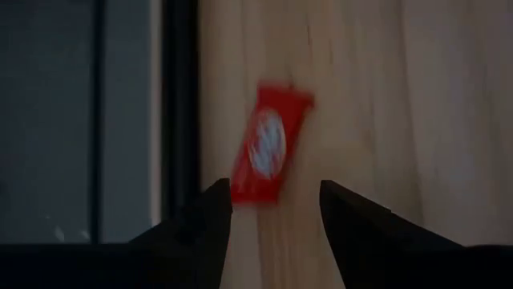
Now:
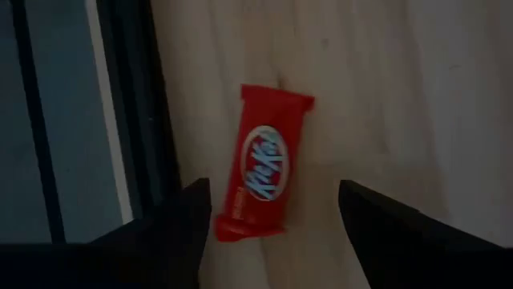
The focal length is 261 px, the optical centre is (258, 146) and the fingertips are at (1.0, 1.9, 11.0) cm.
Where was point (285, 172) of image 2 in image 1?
[283, 158]
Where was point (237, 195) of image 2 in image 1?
[243, 172]
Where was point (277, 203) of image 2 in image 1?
[274, 182]
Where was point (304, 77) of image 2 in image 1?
[310, 78]
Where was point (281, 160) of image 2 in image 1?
[281, 147]
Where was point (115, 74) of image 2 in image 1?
[163, 76]
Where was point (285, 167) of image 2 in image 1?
[283, 153]
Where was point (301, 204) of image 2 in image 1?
[295, 188]
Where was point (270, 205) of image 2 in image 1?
[268, 183]
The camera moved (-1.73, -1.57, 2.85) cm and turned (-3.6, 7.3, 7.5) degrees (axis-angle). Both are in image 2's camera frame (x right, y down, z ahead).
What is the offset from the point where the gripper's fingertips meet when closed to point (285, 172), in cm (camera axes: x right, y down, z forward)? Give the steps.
Match in image 1: (283, 158)
Lens distortion: small
With the camera's turn undone = (283, 158) rotated by (3.6, -7.3, -7.5) degrees = (250, 140)
Parallax in x = 250 - 285 = -35 px
Pixels from centre = 250 - 258 = -8 px
Depth = (focal length * move right - pixels from centre * move ahead) / parallax = (261 * (-1.73) - (-8) * 2.85) / (-35) = (-451.53 - (-22.8)) / (-35) = -428.73 / (-35) = 12.2 cm
Right of the camera = (x - centre x) * depth / focal length = (285 - 258) * 12.2 / 261 = 1.3 cm
Down from the camera = (y - centre y) * depth / focal length = (172 - 146) * 12.2 / 261 = 1.2 cm
Offset = (right, down, depth) - fingertips = (1.3, 1.2, 12.2) - (1.0, 1.9, 11.0) = (0.3, -0.7, 1.2) cm
Is that point where the fingertips would close? maybe
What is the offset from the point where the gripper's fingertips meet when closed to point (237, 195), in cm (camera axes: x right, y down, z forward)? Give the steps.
Match in image 1: (243, 172)
Lens distortion: small
With the camera's turn undone = (243, 172) rotated by (3.6, -7.3, -7.5) degrees = (212, 160)
Parallax in y = 160 - 195 = -35 px
Pixels from centre = 160 - 146 = 14 px
Depth = (focal length * move down - pixels from centre * move ahead) / parallax = (261 * (-1.57) - 14 * 2.85) / (-35) = (-409.77 - 39.9) / (-35) = -449.67 / (-35) = 12.8 cm
Right of the camera = (x - centre x) * depth / focal length = (237 - 258) * 12.8 / 261 = -1.0 cm
Down from the camera = (y - centre y) * depth / focal length = (195 - 146) * 12.8 / 261 = 2.4 cm
Offset = (right, down, depth) - fingertips = (-1.0, 2.4, 12.8) - (1.0, 1.9, 11.0) = (-2.0, 0.5, 1.8) cm
Is that point where the fingertips would close? no
